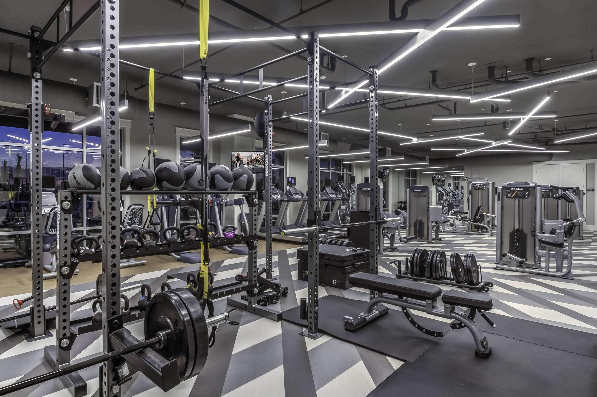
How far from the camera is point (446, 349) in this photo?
8.05ft

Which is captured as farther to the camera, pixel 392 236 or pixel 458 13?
pixel 392 236

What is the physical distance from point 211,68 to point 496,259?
6.41m

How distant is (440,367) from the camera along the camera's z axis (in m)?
2.18

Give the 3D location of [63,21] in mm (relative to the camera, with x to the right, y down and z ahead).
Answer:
(-3413, -2565, 4594)

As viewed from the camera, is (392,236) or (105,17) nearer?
(105,17)

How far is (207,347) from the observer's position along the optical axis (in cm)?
136

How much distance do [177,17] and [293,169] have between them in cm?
786

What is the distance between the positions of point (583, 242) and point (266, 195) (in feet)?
33.0

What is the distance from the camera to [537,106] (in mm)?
5852

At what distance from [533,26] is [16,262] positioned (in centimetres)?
923

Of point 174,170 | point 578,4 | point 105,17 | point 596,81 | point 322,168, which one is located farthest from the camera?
point 322,168

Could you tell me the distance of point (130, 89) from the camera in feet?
22.7

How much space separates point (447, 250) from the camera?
7.12 m

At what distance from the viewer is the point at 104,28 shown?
1.48 m

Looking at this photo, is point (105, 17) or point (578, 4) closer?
point (105, 17)

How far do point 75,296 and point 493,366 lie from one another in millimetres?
4348

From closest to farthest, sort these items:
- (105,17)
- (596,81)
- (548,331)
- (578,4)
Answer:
(105,17) < (548,331) < (578,4) < (596,81)

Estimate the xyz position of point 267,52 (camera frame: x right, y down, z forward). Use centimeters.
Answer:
(-52, -250, 540)

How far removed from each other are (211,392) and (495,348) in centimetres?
213

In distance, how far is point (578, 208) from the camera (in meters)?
5.00

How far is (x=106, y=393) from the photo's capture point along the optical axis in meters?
1.47

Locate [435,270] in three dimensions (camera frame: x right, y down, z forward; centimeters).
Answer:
(178, 93, 412)
